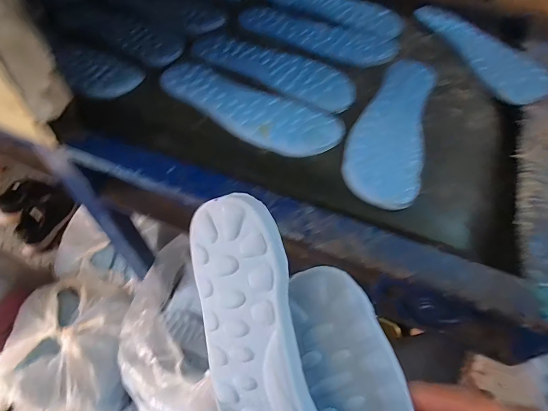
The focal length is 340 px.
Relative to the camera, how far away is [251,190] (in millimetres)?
364

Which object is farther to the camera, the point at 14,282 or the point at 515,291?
the point at 14,282

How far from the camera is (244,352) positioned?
0.174 metres

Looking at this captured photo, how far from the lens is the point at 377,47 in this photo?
517 mm

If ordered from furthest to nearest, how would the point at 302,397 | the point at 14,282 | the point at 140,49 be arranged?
the point at 14,282
the point at 140,49
the point at 302,397

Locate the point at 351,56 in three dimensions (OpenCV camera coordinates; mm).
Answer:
(114, -220, 504)

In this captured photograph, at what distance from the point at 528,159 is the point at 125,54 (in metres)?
0.560

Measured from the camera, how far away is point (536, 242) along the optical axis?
0.325 metres

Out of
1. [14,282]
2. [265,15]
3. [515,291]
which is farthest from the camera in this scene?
[14,282]

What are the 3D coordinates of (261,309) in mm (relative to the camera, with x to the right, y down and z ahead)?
(-6, 51, 168)

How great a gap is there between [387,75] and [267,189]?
10.20 inches

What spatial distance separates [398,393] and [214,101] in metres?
0.383

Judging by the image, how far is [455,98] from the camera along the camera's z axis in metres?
0.457

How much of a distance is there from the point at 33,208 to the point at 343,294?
4.044 feet

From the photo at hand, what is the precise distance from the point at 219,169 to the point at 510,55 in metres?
0.467

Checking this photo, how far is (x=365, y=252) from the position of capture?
1.051ft

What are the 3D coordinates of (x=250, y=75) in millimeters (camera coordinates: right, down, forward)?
(-33, -184, 485)

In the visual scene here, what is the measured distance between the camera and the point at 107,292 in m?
0.841

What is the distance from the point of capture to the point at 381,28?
0.557 m

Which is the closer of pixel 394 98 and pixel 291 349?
pixel 291 349

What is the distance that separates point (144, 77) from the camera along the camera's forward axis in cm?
48.5

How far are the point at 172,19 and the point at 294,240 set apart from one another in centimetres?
46.3

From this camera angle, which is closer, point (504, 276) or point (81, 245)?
point (504, 276)
